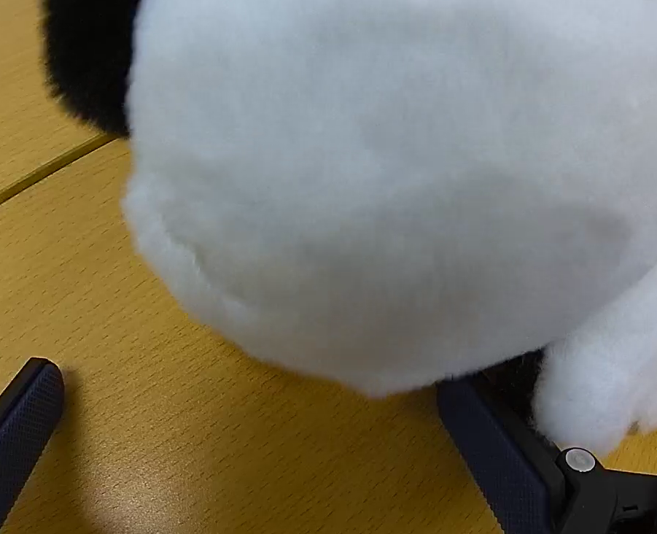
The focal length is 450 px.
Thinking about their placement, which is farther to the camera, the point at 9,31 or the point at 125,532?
the point at 9,31

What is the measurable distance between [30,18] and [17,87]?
9.3 cm

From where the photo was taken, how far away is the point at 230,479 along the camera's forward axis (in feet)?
0.37

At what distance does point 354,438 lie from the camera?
0.12 metres

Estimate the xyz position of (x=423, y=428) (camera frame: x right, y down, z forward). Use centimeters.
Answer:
(3.0, 4.9, 12.9)

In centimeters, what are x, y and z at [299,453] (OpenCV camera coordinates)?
(-0.7, 5.3, 12.1)

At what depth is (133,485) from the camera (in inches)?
4.22

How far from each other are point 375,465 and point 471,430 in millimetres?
34

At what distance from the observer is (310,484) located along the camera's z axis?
116 mm

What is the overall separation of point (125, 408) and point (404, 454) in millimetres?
83

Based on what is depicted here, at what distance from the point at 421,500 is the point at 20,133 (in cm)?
22.2

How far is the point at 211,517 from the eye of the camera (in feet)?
0.35

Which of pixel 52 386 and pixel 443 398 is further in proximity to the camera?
pixel 443 398

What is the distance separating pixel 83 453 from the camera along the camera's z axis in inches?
4.28

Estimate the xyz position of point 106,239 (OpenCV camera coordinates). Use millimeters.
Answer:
(-79, -9, 146)

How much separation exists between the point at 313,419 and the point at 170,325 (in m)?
0.05

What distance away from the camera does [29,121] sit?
0.563 ft

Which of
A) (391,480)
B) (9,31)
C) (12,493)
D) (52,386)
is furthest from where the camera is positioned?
(9,31)

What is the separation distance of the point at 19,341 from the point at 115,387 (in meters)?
0.04

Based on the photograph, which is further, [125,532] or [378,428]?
[378,428]

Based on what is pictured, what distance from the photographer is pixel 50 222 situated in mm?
146

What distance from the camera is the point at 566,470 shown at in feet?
0.24

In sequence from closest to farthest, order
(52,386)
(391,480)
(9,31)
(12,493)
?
1. (12,493)
2. (52,386)
3. (391,480)
4. (9,31)
